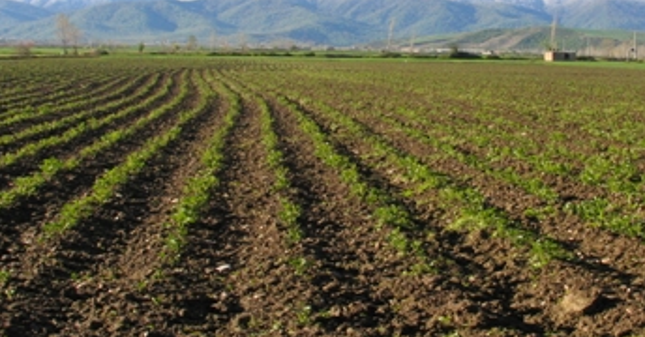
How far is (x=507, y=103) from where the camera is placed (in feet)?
135

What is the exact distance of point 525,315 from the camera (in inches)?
369

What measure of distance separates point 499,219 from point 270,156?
9.15m

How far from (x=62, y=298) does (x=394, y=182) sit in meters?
9.06

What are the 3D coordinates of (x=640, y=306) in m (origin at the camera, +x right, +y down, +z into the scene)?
(3.72, 1.62, 9.33)

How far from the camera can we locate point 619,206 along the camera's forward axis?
14309 mm

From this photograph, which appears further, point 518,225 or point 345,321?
point 518,225

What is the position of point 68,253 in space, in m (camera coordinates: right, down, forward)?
(-3.54, 1.18, 12.02)

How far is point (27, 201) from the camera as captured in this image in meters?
15.6

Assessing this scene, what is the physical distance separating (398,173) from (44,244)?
28.7 feet

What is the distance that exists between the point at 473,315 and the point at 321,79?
190 feet

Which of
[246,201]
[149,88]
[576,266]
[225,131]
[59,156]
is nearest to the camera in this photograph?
[576,266]

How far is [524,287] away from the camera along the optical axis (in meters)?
10.4

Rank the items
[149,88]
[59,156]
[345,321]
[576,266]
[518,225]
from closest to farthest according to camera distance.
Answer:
[345,321] < [576,266] < [518,225] < [59,156] < [149,88]

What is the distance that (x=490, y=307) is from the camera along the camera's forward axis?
9550 mm

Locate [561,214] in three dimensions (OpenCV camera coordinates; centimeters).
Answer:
(417, 81, 1394)

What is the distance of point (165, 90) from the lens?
51.1 metres

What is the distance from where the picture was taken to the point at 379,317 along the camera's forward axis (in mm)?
9340

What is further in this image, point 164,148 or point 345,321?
point 164,148

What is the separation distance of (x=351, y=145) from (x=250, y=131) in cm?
497

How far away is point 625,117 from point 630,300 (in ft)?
84.3

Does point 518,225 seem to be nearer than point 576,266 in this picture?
No

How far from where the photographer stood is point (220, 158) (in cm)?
2125
